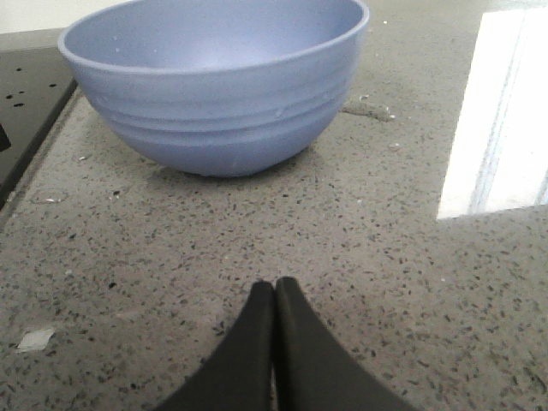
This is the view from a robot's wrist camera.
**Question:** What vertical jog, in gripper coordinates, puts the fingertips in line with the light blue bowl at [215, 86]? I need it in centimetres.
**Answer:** Up: 5.5 centimeters.

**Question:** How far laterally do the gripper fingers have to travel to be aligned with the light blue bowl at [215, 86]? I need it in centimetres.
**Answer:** Left: 2.3 centimeters.

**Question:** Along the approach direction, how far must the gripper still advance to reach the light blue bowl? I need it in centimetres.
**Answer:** 6.1 centimeters.

